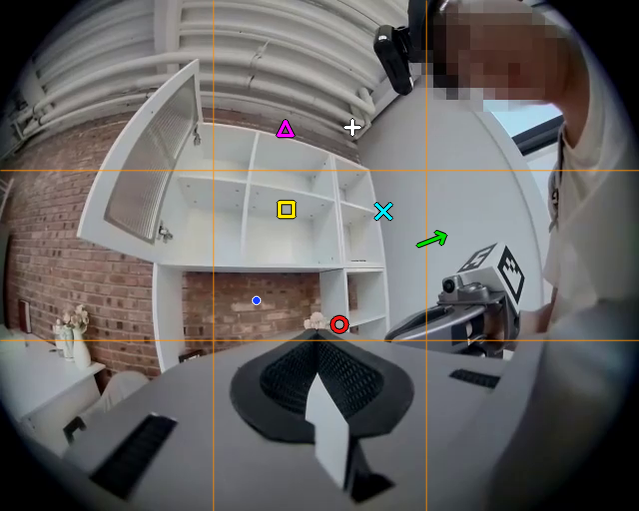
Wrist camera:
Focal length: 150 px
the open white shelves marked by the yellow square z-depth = 29 inches.
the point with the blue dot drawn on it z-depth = 29 inches.
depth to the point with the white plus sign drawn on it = 45 inches.
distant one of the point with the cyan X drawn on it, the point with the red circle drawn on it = The point with the cyan X drawn on it.
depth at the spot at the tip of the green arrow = 29 inches.
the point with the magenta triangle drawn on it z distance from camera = 41 inches.
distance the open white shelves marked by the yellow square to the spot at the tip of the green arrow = 36 inches.
